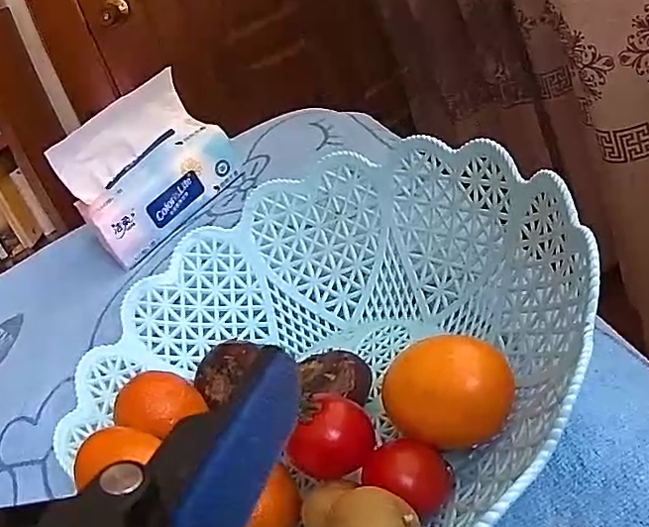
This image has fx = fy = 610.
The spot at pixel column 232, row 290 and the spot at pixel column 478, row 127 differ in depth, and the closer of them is the spot at pixel column 232, row 290.
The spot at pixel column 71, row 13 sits 128 cm from the camera.
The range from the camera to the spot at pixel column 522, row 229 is 22 cm.
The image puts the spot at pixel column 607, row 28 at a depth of 63 cm.
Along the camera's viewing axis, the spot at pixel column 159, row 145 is 47 cm out.
